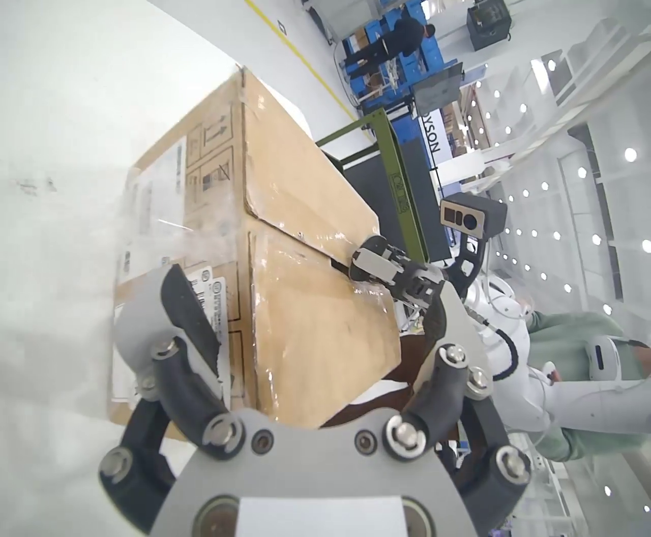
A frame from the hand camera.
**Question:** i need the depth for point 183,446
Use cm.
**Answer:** About 22.8 centimetres from the camera.

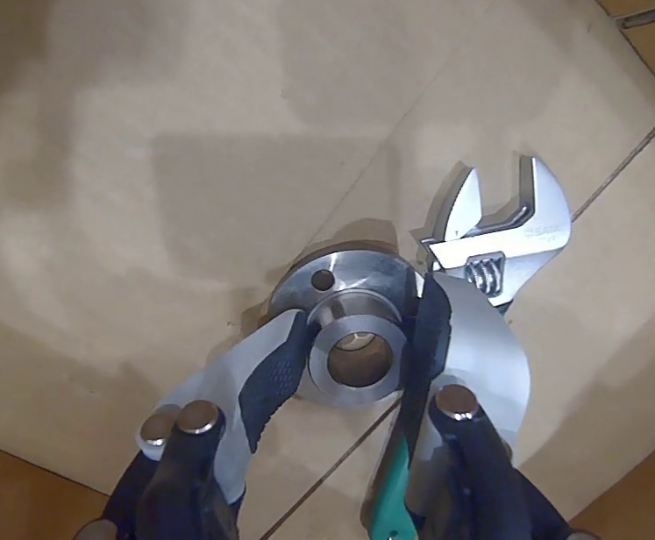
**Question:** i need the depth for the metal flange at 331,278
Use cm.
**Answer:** About 11.9 centimetres from the camera.

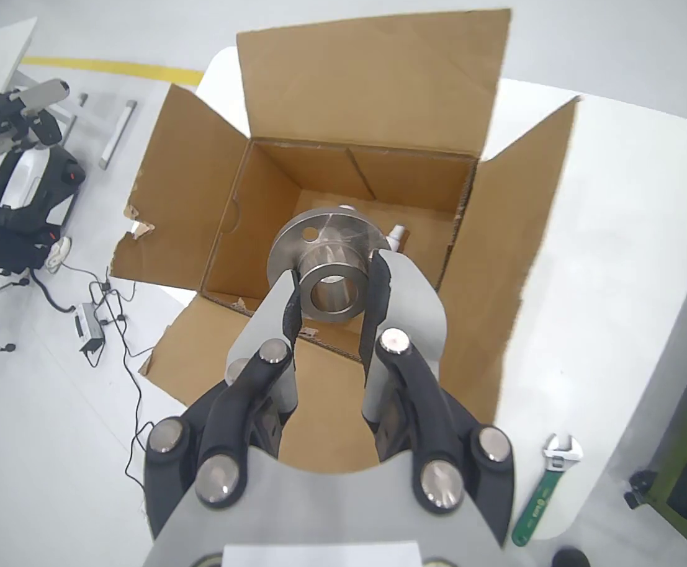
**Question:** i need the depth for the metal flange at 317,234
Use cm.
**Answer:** About 13.1 centimetres from the camera.

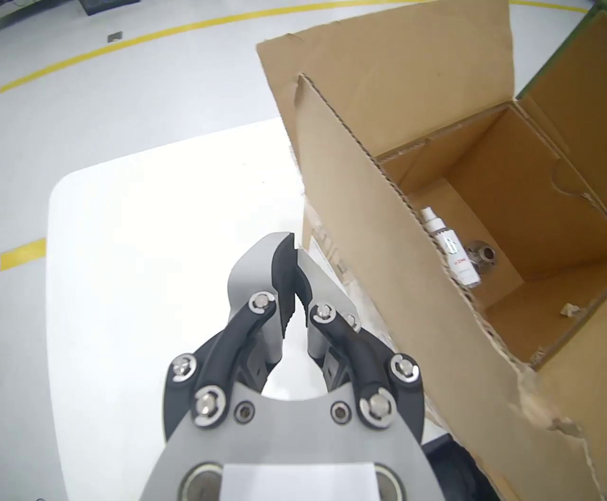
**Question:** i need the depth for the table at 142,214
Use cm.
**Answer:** About 38.3 centimetres from the camera.

